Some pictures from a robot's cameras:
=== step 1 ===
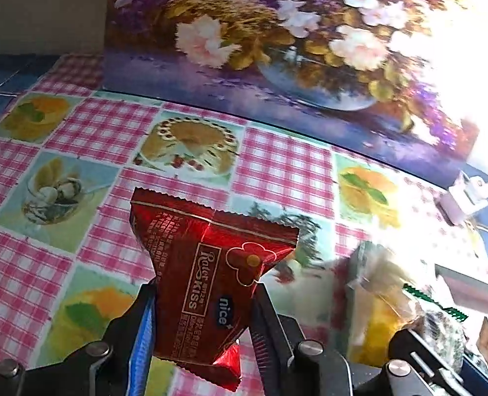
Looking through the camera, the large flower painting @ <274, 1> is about thirty-two centimetres away.
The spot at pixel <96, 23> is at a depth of forty-four centimetres.
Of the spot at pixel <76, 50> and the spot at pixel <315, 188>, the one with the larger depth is the spot at pixel <76, 50>.
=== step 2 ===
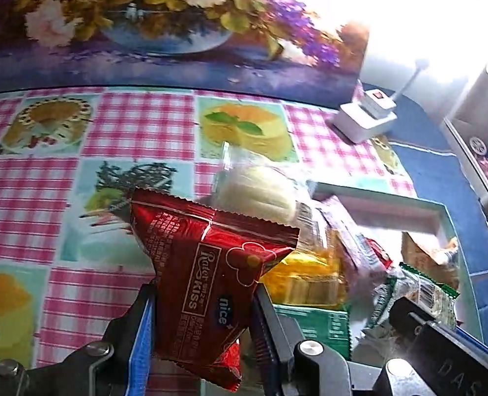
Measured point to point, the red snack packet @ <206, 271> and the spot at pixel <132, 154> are twenty-three centimetres apart.
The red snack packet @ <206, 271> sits eleven centimetres from the camera.
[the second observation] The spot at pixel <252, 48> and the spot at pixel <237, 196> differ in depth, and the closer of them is the spot at pixel <237, 196>.
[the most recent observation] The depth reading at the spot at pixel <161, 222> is twelve centimetres.
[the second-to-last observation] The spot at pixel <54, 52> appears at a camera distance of forty-eight centimetres.
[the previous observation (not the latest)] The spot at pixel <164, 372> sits twenty centimetres from the camera.
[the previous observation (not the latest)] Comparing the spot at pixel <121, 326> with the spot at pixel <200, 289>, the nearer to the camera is the spot at pixel <121, 326>.
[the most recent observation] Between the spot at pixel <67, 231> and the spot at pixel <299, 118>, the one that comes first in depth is the spot at pixel <67, 231>.
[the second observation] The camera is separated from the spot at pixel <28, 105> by thirty-two centimetres.
